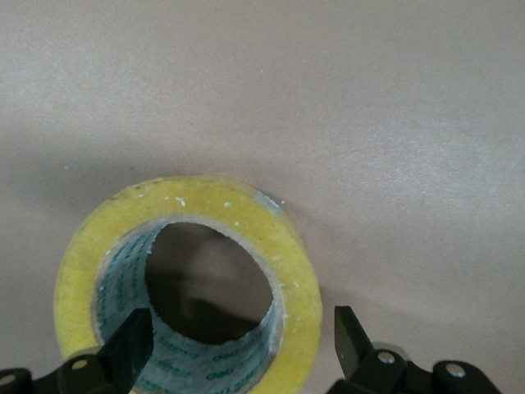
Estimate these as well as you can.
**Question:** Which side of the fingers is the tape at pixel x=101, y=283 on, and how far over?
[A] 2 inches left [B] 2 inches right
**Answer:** [A]

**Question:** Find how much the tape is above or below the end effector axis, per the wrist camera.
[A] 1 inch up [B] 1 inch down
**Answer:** [A]

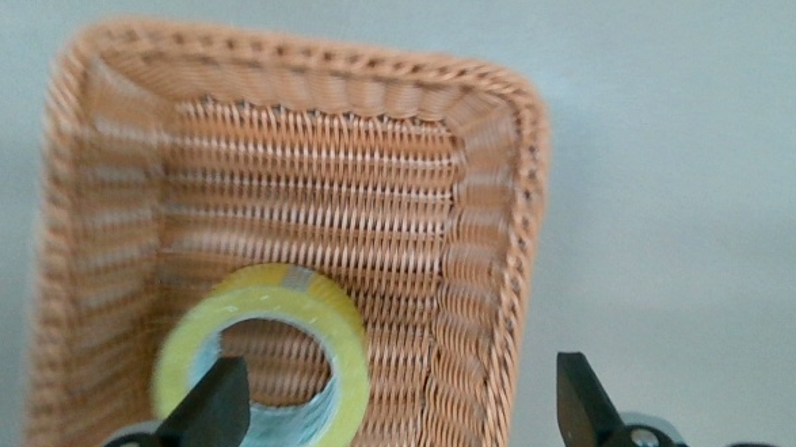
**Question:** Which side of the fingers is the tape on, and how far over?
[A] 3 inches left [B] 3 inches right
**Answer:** [A]

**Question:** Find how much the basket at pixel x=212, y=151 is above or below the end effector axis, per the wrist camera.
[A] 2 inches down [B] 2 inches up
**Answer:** [B]

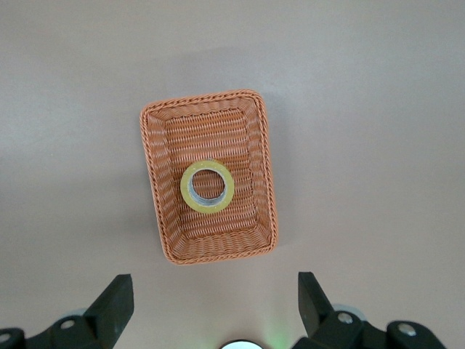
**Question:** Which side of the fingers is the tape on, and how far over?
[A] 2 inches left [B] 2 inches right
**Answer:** [A]

